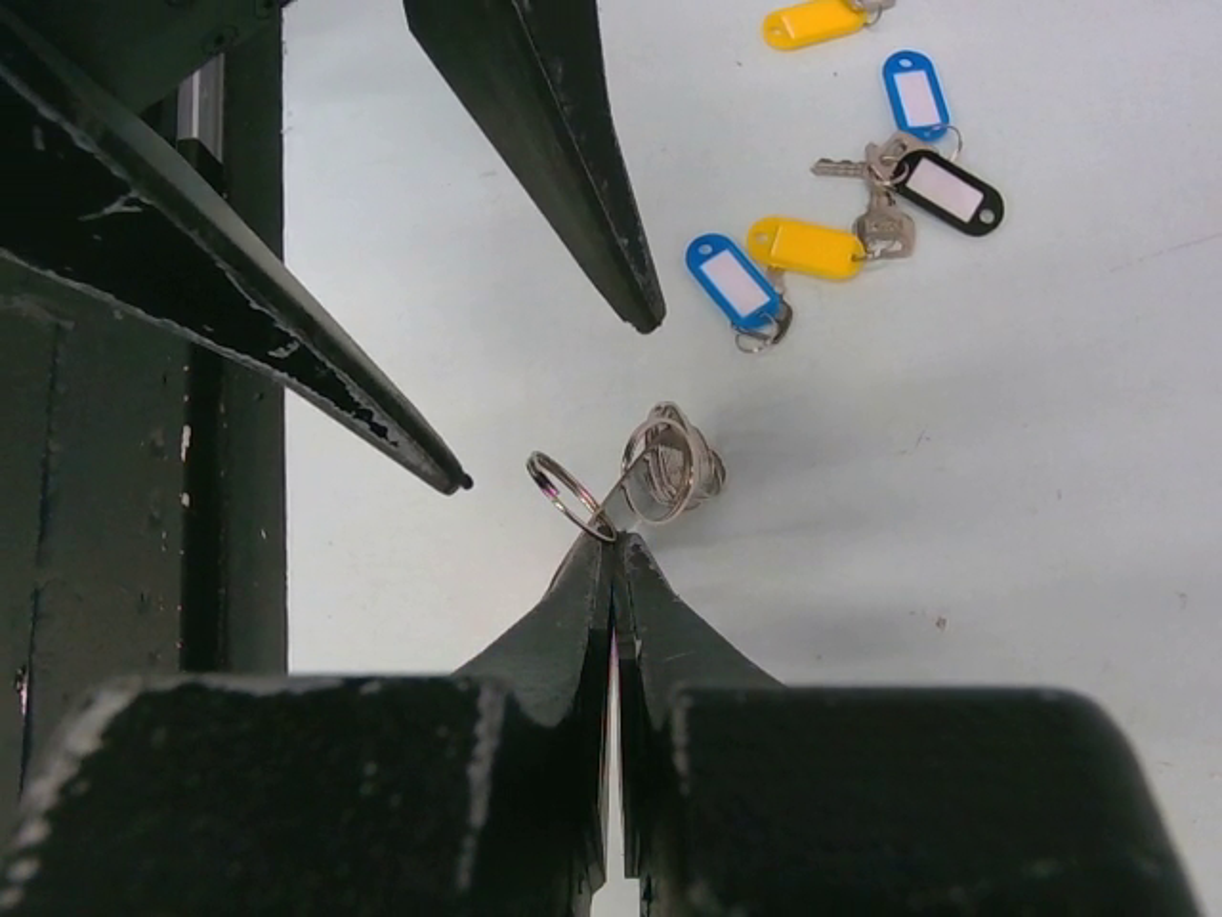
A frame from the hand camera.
**Splitting the image down the middle, would the left piece hold less or more of the blue-tagged key seen at (913, 90) than the right piece?**
less

**Going from the top of the image toward the bottom, which do you get to later: the blue-tagged key seen at (913, 90) or the yellow-tagged key seen at (787, 243)?**
the yellow-tagged key

**Want the blue-tagged key seen at (913, 90) farther from the image centre? Push it from which side, right or left?**
left

